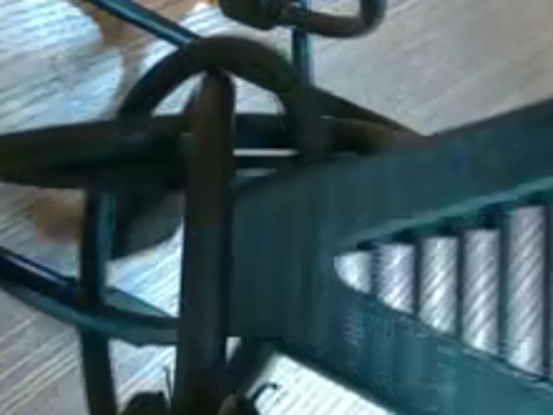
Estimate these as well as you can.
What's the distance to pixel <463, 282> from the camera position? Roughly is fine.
Approx. 0.10 metres
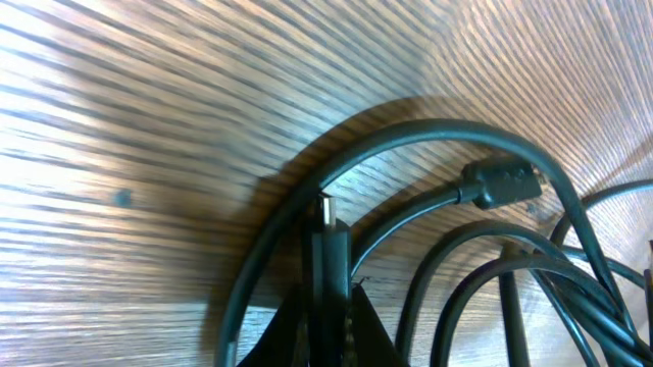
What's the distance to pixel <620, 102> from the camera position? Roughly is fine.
Approx. 0.14 metres
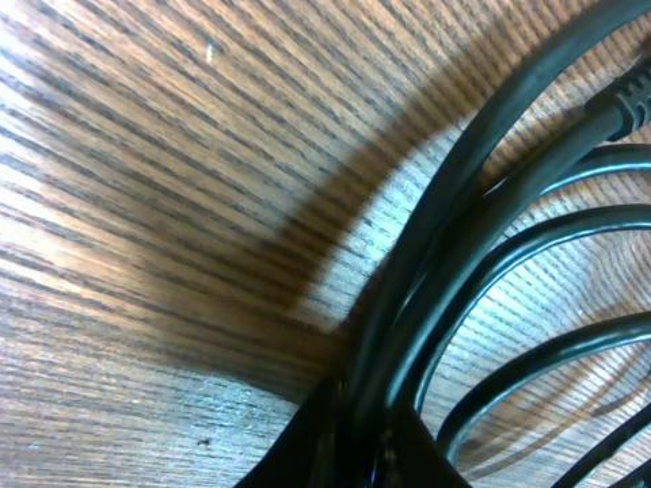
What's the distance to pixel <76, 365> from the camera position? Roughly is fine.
Approx. 0.07 metres
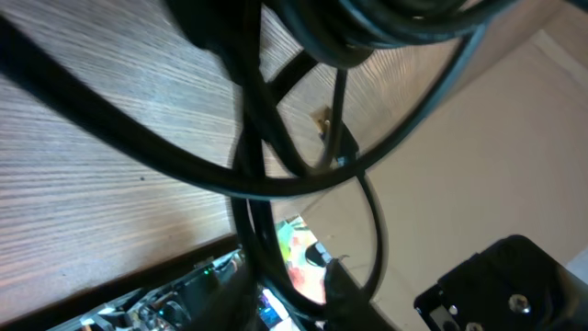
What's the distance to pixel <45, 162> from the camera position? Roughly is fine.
Approx. 0.12 metres
